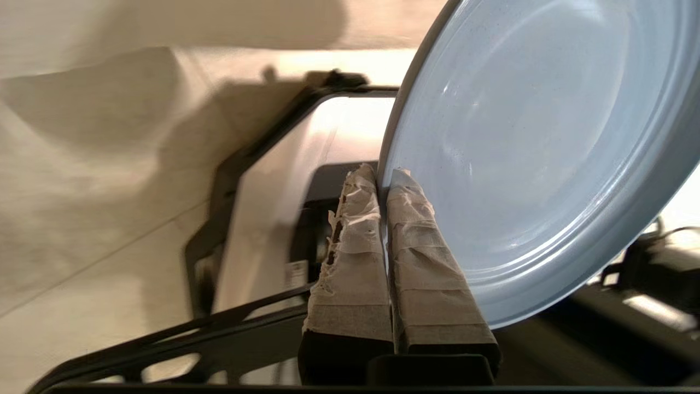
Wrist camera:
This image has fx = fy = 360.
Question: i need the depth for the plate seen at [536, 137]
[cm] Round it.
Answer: 18 cm

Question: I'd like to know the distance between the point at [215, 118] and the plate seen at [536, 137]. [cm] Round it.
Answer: 57 cm

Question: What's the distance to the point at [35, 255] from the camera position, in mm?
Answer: 594 mm

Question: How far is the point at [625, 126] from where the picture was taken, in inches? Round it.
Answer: 8 in

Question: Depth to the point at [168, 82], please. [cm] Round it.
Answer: 58 cm

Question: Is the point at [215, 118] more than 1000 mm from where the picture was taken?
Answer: nope

